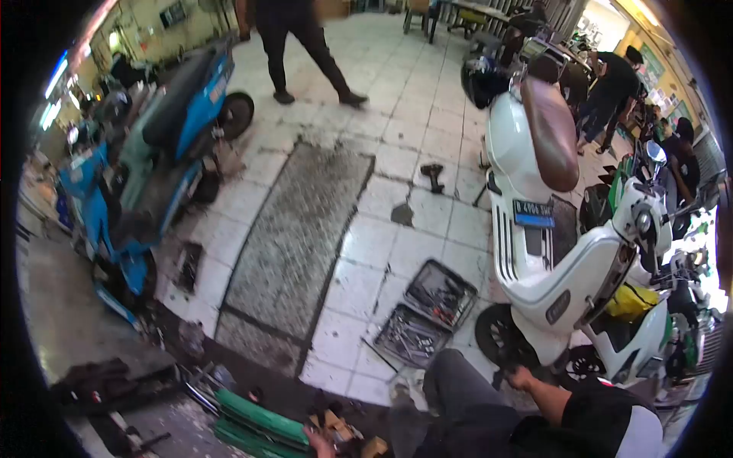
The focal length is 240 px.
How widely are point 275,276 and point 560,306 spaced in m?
1.373

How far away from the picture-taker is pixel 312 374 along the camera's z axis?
3.649 feet

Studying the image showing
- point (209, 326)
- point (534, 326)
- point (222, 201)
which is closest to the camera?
point (534, 326)

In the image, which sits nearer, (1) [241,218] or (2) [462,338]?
(2) [462,338]

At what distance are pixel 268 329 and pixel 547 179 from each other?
1.584m

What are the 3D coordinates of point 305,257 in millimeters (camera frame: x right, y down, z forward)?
(-405, 112, 1300)

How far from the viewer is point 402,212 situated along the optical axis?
1.414 m

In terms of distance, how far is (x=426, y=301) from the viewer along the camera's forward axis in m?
1.237

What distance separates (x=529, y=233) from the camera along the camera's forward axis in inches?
38.07

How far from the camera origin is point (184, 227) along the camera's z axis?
1268 mm

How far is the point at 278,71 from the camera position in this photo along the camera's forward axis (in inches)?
57.24

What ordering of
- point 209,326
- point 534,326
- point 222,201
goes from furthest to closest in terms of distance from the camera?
point 222,201 > point 209,326 > point 534,326

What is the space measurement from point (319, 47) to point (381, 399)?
230.0 cm

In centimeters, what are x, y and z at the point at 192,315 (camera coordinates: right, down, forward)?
(-119.6, 50.5, 111.7)

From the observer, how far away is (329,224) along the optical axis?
4.443 ft

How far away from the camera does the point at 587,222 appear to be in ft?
4.331

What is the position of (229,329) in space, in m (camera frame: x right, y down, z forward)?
(-0.886, 0.550, 1.135)

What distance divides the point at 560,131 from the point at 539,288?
70.9cm

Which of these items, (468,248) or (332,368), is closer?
(332,368)

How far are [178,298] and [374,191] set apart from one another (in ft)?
5.031

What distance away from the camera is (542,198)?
3.318ft

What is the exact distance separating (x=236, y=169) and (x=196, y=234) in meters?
0.547

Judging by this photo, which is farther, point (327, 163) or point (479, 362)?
point (327, 163)
